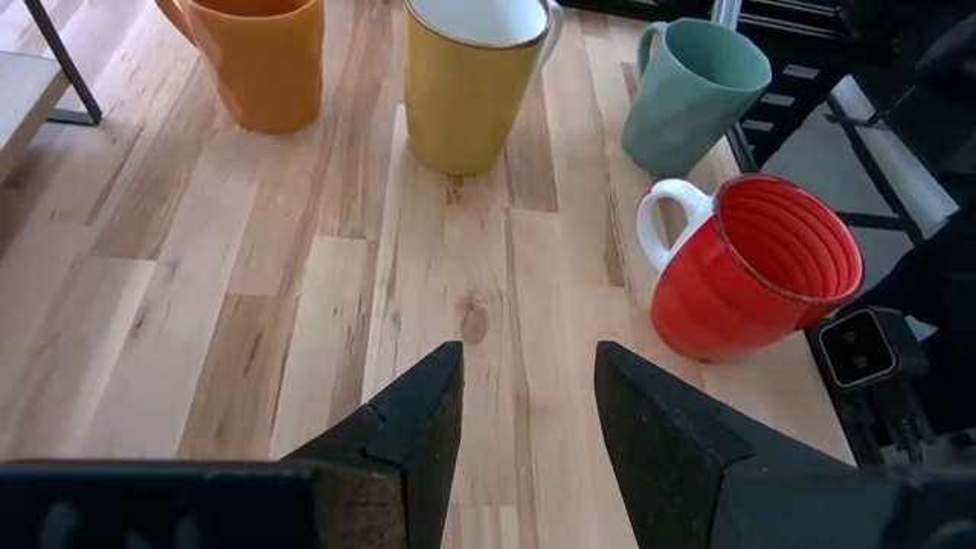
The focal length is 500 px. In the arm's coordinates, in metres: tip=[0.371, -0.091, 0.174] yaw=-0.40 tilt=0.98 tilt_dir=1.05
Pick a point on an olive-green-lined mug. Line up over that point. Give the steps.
Olive-green-lined mug: at (479, 40)
Going straight down, the gripper lands at: (449, 518)
Gap right in the picture ≈ -0.009 m, ignoring height (the point only appears right of the landing spot because of the viewpoint)
Gap up in the picture ≈ 0.235 m
Picture right, in the arm's axes = (cos(yaw), sin(yaw)) = (cos(-0.40), sin(-0.40)) = (0.921, -0.389)
Picture up, in the arm's axes = (-sin(yaw), cos(yaw)) = (0.389, 0.921)
Move = gap right * picture right + gap up * picture up = -0.009 * (0.921, -0.389) + 0.235 * (0.389, 0.921) = (0.083, 0.220) m
Goal = tip + move = (0.371, -0.091) + (0.083, 0.220) = (0.454, 0.129) m
Length of the move = sqrt(0.083^2 + 0.220^2) = 0.235 m
Already lined up (within 0.02 m)? 0.235 >= 0.02, so no
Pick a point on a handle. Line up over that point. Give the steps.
Handle: at (676, 189)
Going straight down, the gripper lands at: (449, 518)
Gap right in the picture ≈ 0.117 m
Gap up in the picture ≈ 0.169 m
Picture right, in the arm's axes = (cos(yaw), sin(yaw)) = (cos(-0.40), sin(-0.40)) = (0.921, -0.389)
Picture up, in the arm's axes = (-sin(yaw), cos(yaw)) = (0.389, 0.921)
Move = gap right * picture right + gap up * picture up = 0.117 * (0.921, -0.389) + 0.169 * (0.389, 0.921) = (0.173, 0.110) m
Goal = tip + move = (0.371, -0.091) + (0.173, 0.110) = (0.544, 0.019) m
Length of the move = sqrt(0.173^2 + 0.110^2) = 0.205 m
Already lined up (within 0.02 m)? 0.205 >= 0.02, so no
